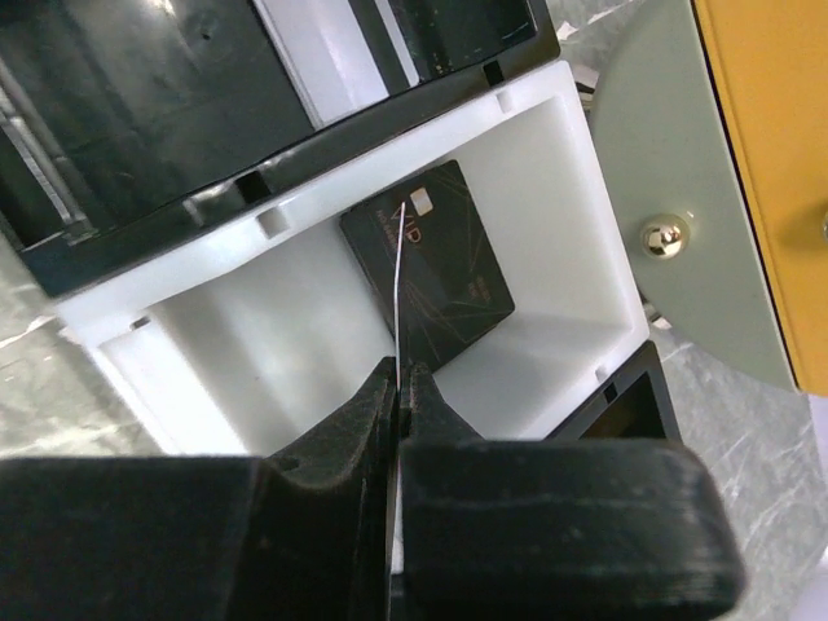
left or right to line up w/ the black card at (453, 259)? Answer: right
Would the black card at (453, 259) remain out ahead of the end effector after it moves 210 millimetres forward? Answer: no
